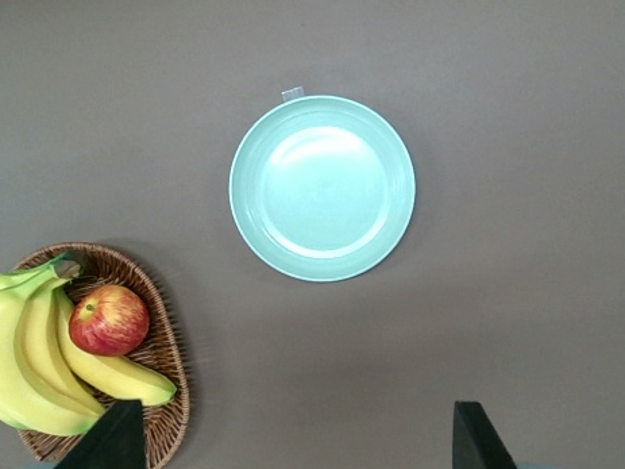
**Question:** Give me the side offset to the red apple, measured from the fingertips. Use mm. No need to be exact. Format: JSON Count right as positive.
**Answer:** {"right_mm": -219}

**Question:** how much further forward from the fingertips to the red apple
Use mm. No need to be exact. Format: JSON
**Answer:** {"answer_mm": 359}

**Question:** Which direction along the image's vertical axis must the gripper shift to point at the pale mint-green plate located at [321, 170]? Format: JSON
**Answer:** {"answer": "up"}

